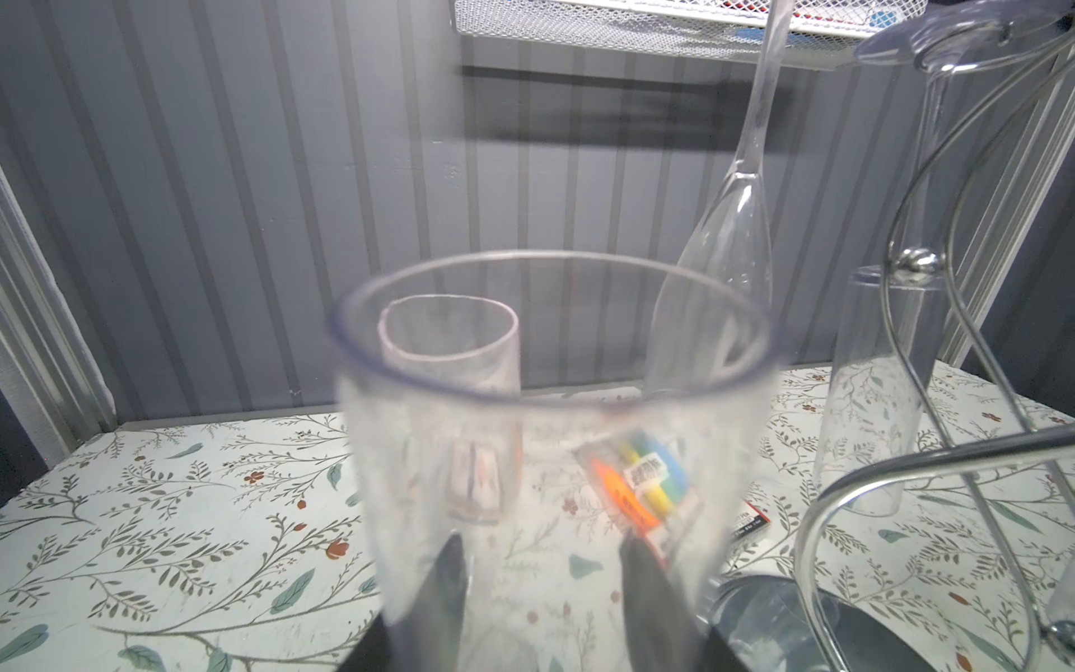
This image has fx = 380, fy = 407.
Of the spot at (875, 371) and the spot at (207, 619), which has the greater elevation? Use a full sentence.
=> The one that's higher is the spot at (875, 371).
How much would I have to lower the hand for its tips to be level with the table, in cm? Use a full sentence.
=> The fingertips are 17.3 centimetres off the table.
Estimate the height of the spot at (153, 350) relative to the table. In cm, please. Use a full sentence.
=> Measured up from the table, the spot at (153, 350) is at 6.4 centimetres.
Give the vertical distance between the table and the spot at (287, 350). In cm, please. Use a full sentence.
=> Relative to the table, the height of the spot at (287, 350) is 5.4 centimetres.
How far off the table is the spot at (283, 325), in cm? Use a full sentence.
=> The spot at (283, 325) is 8.4 centimetres above the table.
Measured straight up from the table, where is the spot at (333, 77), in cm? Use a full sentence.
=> The spot at (333, 77) is 31.7 centimetres above the table.
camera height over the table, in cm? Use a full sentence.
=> The camera is 25.8 centimetres above the table.
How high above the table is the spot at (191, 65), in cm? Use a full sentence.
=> Measured up from the table, the spot at (191, 65) is at 32.1 centimetres.
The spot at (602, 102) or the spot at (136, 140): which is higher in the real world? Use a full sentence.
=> Of the spot at (602, 102) and the spot at (136, 140), the spot at (602, 102) is higher.
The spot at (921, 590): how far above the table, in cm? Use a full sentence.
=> Relative to the table, the height of the spot at (921, 590) is 0.0 centimetres.
